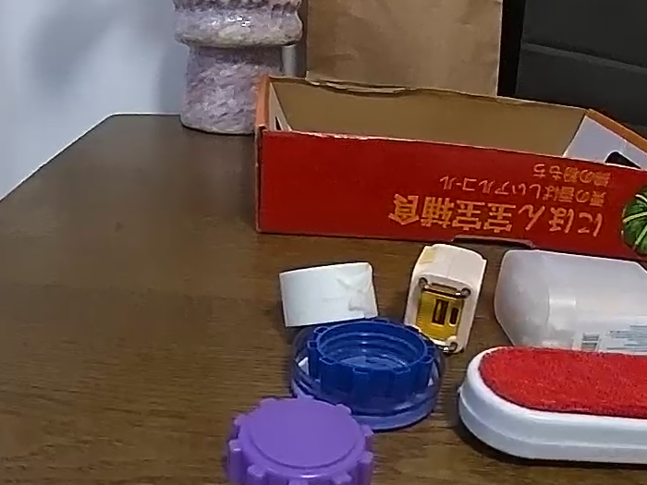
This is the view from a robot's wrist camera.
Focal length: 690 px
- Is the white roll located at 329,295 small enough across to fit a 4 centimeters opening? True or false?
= true
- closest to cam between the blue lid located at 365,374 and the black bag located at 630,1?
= blue lid
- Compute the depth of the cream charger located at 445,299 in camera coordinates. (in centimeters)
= 32.0
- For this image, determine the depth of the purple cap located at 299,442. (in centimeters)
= 24.1
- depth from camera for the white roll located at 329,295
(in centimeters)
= 30.9
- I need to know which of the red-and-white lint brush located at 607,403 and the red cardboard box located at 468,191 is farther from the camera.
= red cardboard box
